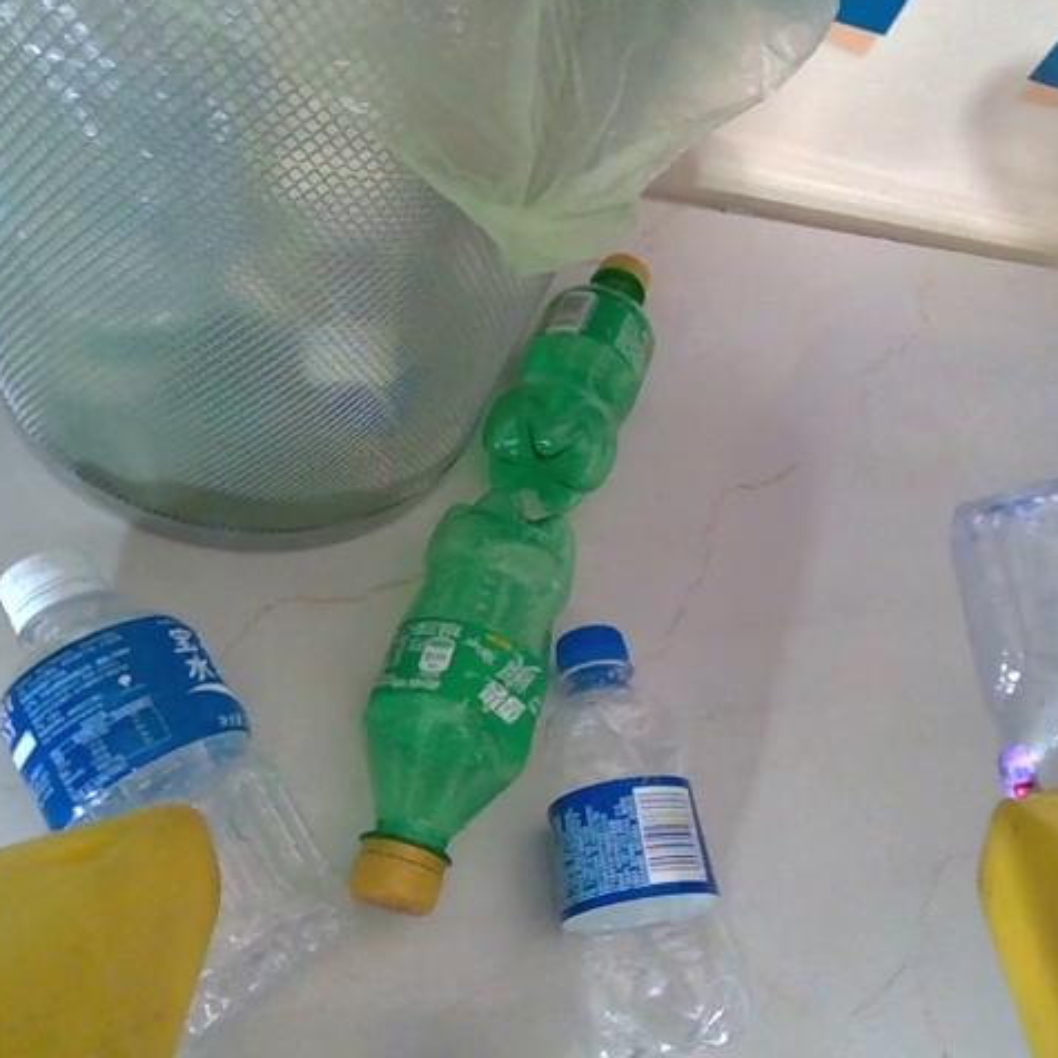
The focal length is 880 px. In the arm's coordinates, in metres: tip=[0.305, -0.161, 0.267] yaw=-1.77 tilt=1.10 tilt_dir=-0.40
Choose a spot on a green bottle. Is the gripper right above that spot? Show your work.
Green bottle: at (455, 702)
Spot straight below the gripper: (320, 1036)
Offset right in the image ≈ 0.023 m
Offset up in the image ≈ 0.097 m
Image right, in the arm's axes = (cos(yaw), sin(yaw)) = (cos(-1.77), sin(-1.77)) = (-0.198, -0.980)
Image up, in the arm's axes = (-sin(yaw), cos(yaw)) = (0.980, -0.198)
Move = offset right × image right + offset up × image up = 0.023 × (-0.198, -0.980) + 0.097 × (0.980, -0.198) = (0.091, -0.042) m
New position = tip + move = (0.305, -0.161) + (0.091, -0.042) = (0.396, -0.203) m
Length of the move = √(0.091² + (-0.042)²) = 0.100 m
Lined up (within 0.02 m)? 0.100 ≥ 0.02, so no
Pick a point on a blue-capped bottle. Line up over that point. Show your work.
Blue-capped bottle: at (658, 963)
Spot straight below the gripper: (320, 1036)
Offset right in the image ≈ 0.102 m
Offset up in the image ≈ 0.021 m
Image right, in the arm's axes = (cos(yaw), sin(yaw)) = (cos(-1.77), sin(-1.77)) = (-0.198, -0.980)
Image up, in the arm's axes = (-sin(yaw), cos(yaw)) = (0.980, -0.198)
Move = offset right × image right + offset up × image up = 0.102 × (-0.198, -0.980) + 0.021 × (0.980, -0.198) = (0.000, -0.104) m
New position = tip + move = (0.305, -0.161) + (0.000, -0.104) = (0.305, -0.265) m
Length of the move = √(0.000² + (-0.104)²) = 0.104 m
Already lined up (within 0.02 m)? 0.104 ≥ 0.02, so no
